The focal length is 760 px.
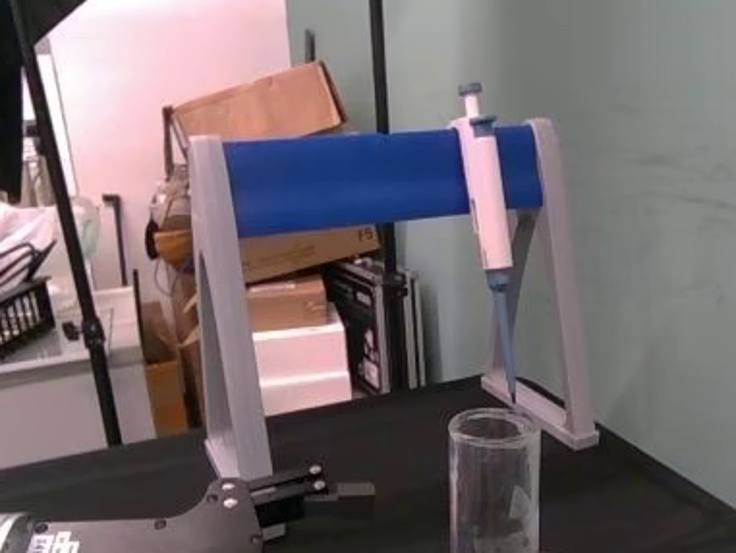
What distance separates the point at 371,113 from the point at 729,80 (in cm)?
118.9

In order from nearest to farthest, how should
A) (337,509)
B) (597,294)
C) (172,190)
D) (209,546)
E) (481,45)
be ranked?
(209,546) < (337,509) < (597,294) < (481,45) < (172,190)

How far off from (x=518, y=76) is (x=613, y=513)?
0.878 meters

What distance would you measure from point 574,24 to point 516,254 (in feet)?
1.791

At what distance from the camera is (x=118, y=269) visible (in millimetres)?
2543

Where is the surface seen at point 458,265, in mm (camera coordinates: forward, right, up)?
(1581, 191, 22)

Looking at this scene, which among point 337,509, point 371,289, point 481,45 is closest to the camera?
point 337,509

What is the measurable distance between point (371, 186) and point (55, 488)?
1.176ft

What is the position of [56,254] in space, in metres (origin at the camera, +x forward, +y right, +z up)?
(1.310, -0.509, 0.035)

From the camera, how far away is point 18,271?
121.1 centimetres

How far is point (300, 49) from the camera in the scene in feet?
8.076

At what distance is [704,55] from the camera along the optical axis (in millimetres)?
859

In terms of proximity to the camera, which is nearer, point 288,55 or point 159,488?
point 159,488

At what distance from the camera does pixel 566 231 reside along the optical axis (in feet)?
2.106

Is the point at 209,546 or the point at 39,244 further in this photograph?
the point at 39,244

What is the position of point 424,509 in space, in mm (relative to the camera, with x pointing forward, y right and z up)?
(567, 43, -176)

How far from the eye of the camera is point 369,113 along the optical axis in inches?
76.95

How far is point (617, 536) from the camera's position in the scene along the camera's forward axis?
50.8 cm

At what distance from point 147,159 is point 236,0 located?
0.586 metres

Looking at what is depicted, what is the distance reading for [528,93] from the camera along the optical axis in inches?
48.57

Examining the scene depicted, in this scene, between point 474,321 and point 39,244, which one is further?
point 474,321

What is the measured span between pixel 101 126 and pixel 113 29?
0.297 metres

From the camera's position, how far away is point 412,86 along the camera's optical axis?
1.661 meters
